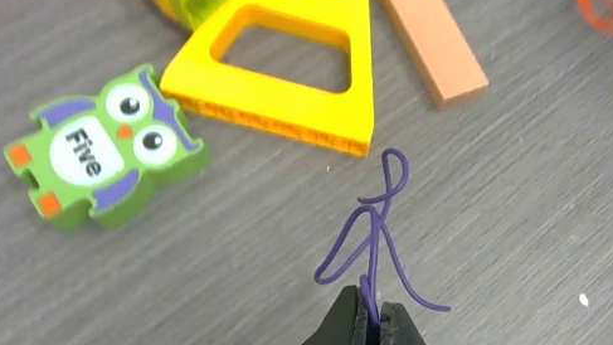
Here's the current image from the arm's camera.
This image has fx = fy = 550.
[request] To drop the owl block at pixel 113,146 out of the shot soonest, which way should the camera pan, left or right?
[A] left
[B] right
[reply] [B]
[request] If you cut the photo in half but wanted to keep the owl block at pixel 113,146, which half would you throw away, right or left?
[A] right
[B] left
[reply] [A]
